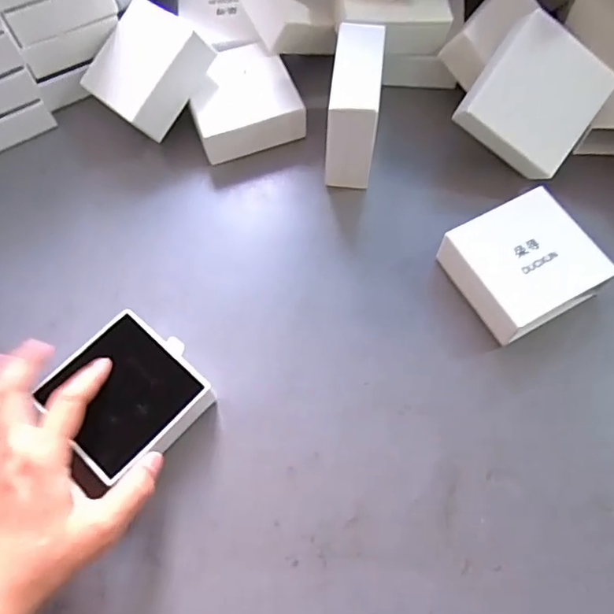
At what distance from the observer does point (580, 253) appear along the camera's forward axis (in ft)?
1.30

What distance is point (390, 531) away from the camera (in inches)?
13.90

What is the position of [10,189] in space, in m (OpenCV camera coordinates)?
(-0.265, -0.105, 0.478)

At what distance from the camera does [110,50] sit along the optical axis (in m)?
0.48

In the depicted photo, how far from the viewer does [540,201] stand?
0.42m

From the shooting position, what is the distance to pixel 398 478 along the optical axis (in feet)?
1.21

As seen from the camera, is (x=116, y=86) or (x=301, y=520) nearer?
(x=301, y=520)

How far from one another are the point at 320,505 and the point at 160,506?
4.25 inches

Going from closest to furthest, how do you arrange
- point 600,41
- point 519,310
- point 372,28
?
point 519,310 → point 372,28 → point 600,41

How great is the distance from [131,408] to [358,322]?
7.02 inches

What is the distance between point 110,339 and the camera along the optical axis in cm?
37.7

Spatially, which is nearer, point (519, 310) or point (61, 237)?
point (519, 310)

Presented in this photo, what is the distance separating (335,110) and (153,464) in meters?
0.28

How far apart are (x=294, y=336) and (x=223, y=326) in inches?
2.19

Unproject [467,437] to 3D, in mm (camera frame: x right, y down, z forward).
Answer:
(114, 93, 380)

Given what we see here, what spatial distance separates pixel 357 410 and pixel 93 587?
8.19 inches

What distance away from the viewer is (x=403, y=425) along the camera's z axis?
384mm

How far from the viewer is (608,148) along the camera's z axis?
46.9cm

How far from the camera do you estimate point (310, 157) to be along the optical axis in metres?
0.48

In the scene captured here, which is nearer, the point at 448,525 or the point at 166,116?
the point at 448,525

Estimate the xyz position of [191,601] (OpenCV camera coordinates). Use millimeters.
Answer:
(-72, 185, 336)

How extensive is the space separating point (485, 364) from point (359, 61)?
0.25 meters

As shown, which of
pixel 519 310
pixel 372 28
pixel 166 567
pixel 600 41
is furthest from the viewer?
pixel 600 41
